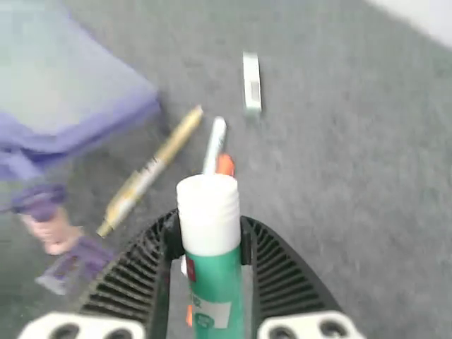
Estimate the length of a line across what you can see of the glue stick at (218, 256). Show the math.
Physical size ≈ 2.0 cm
Edge pixels: (187, 259), (239, 255)
Size in pixels = sqrt((239 - 187)^2 + (259 - 255)^2) = 52 px
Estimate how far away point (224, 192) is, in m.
0.110
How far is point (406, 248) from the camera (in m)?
0.299
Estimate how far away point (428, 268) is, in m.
0.293
